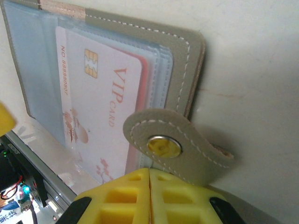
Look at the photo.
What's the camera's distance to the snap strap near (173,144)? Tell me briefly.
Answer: About 2.3 inches.
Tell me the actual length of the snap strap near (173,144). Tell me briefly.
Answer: Roughly 1.5 inches at its longest.
